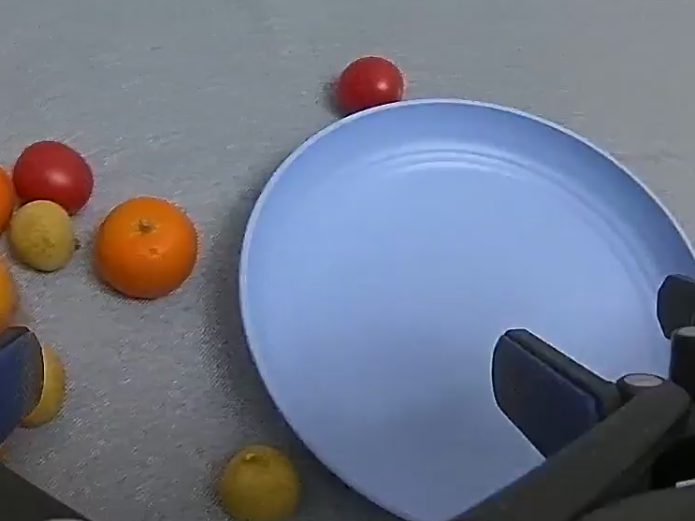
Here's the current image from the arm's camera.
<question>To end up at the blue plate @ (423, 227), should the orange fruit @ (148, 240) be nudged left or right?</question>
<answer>Right.</answer>
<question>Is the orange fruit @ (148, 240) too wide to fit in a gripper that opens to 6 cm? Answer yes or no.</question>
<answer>No.</answer>
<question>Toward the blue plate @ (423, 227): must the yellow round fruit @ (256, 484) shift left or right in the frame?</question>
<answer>Right.</answer>
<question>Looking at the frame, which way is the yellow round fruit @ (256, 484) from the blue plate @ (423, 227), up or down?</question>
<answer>Down.</answer>
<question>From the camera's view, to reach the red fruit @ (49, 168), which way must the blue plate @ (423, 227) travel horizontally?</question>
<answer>Left.</answer>
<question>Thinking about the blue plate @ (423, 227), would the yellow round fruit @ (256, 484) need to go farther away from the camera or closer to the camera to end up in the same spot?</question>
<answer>Farther.</answer>
